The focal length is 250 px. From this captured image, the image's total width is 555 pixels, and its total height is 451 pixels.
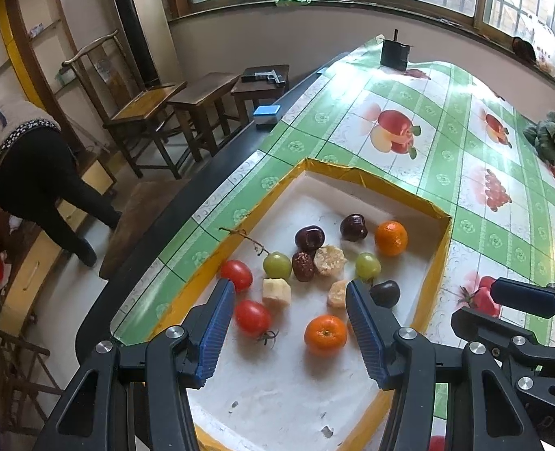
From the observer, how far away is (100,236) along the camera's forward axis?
4.226ft

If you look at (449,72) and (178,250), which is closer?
(178,250)

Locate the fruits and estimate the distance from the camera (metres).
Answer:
[325, 334], 0.186 metres

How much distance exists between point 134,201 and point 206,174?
1.839 ft

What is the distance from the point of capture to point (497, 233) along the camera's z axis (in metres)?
0.238

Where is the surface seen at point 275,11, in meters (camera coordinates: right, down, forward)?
(-0.031, -1.213, 1.042)

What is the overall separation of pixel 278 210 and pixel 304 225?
0.037m

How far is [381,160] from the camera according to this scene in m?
0.317

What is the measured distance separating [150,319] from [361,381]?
213 millimetres

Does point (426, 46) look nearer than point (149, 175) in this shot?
Yes

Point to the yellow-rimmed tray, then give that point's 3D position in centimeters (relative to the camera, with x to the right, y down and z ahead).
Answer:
(441, 253), at (15.9, 2.7, 20.5)

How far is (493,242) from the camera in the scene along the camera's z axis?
0.233 metres

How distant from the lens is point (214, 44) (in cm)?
132.5

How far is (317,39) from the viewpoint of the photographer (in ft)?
3.621

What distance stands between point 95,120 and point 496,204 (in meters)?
2.134

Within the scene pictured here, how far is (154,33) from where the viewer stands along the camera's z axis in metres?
1.138

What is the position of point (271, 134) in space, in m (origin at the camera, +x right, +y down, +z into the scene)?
(-0.009, -0.129, 0.340)

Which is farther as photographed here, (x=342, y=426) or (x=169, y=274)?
(x=169, y=274)

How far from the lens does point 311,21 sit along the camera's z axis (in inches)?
40.33
